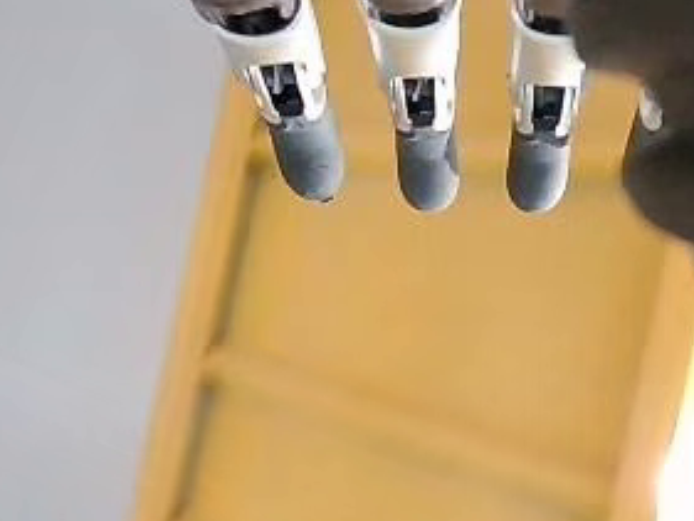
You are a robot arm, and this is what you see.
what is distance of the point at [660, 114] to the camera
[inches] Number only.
2.4
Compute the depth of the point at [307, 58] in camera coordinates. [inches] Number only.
5.7
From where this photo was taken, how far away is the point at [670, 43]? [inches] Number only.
2.1
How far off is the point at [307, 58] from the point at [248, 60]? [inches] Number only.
0.6
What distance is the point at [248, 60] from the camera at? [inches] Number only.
5.2
